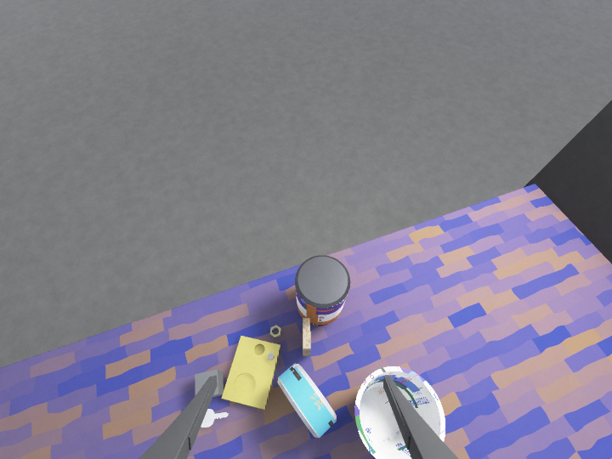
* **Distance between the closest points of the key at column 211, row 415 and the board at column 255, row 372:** 14 mm
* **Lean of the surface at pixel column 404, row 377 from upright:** 8 degrees
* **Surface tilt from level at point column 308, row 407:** 12 degrees
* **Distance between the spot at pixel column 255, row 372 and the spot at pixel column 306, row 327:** 108 mm
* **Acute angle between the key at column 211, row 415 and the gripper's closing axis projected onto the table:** 8 degrees
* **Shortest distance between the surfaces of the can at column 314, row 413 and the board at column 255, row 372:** 19 mm
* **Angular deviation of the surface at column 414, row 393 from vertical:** 8 degrees
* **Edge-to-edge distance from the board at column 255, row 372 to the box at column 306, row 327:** 33 mm
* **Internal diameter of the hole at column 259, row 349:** 16 mm
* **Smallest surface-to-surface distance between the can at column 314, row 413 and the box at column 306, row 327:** 16 mm
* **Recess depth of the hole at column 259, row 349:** 9 mm
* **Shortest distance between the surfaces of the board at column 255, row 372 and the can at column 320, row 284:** 52 mm
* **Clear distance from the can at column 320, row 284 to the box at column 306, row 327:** 7 mm
